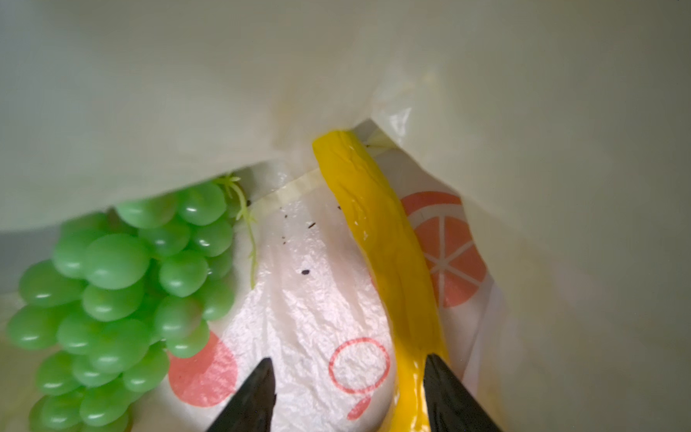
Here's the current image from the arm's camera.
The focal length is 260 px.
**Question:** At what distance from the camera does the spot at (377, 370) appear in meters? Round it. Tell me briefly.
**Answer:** Roughly 0.14 m.

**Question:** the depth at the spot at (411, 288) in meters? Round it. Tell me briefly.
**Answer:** Looks like 0.12 m.

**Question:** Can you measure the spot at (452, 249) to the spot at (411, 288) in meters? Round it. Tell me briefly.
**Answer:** Estimated: 0.03 m.

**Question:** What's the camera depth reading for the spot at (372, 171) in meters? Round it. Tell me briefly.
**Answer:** Somewhere near 0.12 m.

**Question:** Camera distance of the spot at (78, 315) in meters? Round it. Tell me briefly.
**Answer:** Around 0.10 m.

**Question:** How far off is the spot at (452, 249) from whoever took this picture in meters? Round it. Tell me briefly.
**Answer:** Roughly 0.14 m.

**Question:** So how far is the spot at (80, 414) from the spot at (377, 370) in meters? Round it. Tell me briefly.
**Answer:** Roughly 0.14 m.

